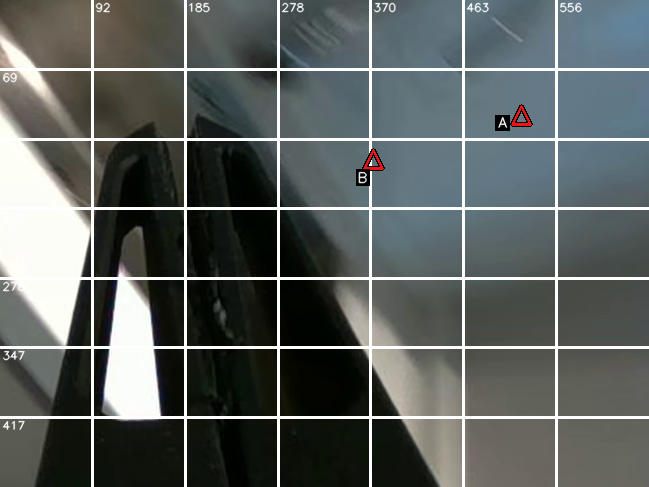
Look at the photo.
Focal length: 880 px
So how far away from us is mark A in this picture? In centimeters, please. 108.6
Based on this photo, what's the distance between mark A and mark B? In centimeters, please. 17.8
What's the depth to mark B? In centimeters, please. 113.9
